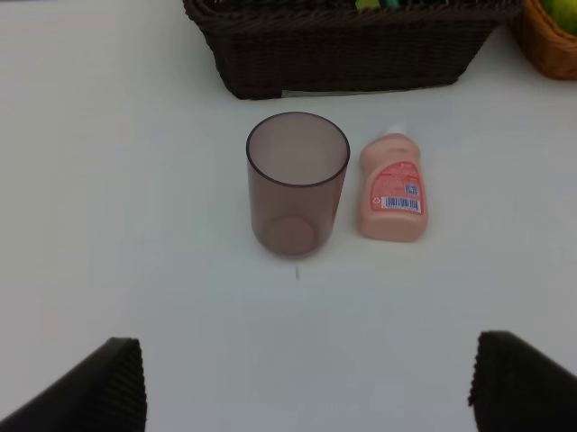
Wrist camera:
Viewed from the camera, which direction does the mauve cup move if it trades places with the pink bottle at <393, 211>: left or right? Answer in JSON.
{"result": "right"}
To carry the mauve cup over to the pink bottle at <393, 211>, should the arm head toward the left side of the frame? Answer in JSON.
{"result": "no"}
